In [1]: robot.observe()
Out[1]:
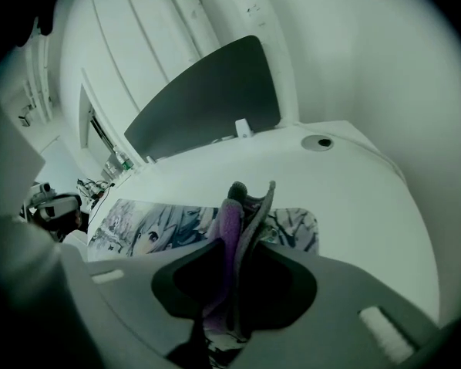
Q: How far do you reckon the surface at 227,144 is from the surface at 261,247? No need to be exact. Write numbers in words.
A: Three hundred thirty-three millimetres
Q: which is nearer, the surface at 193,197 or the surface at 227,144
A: The surface at 193,197
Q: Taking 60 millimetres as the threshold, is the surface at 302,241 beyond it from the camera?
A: Yes
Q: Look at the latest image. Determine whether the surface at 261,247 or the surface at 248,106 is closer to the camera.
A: The surface at 261,247
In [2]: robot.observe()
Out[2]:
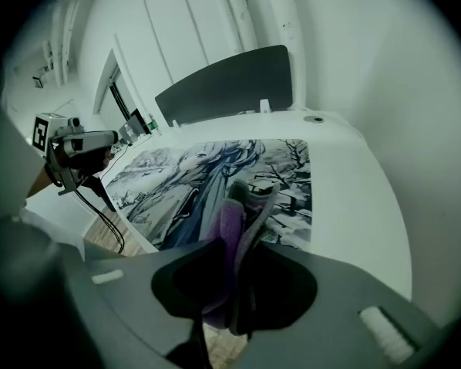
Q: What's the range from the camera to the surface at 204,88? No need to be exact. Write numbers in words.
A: Four hundred fifty-four millimetres
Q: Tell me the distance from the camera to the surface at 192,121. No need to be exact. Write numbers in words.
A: Six hundred forty-one millimetres
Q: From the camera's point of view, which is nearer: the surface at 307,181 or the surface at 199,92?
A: The surface at 307,181
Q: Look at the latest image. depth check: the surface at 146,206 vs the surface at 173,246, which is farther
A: The surface at 146,206
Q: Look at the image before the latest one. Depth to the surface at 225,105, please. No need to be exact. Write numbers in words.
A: Two hundred ninety-one millimetres
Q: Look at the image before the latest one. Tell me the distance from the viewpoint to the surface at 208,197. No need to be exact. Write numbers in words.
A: Two hundred nine millimetres
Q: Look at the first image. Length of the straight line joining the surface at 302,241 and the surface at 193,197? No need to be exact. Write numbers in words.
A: One hundred ninety-five millimetres
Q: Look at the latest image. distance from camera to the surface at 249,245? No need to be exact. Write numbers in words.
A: Eighty-one millimetres
